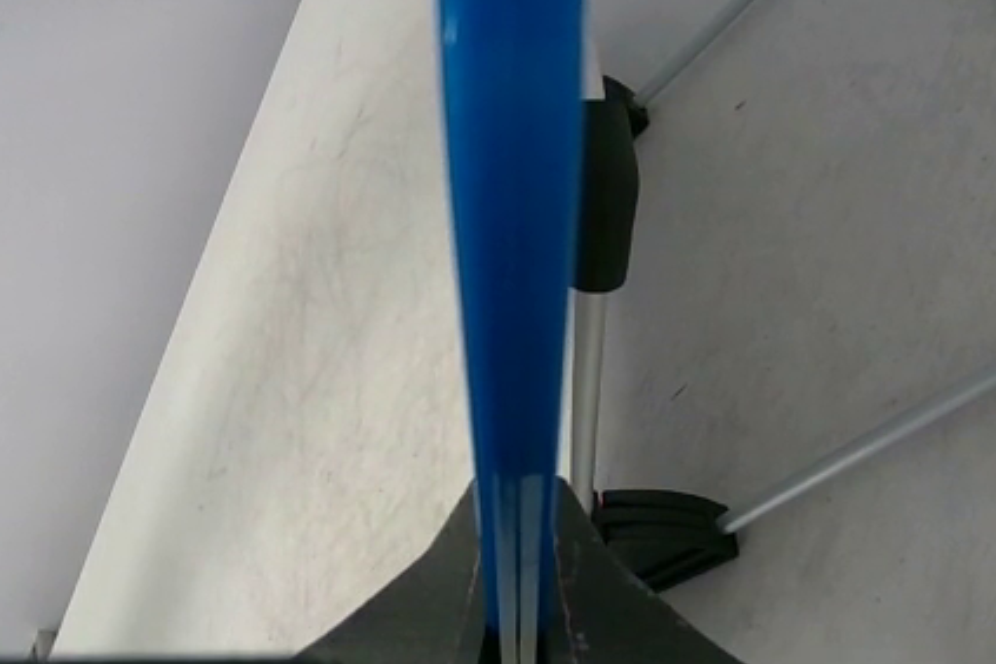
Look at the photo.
tool tip to the whiteboard located at (902, 241): 109 millimetres.
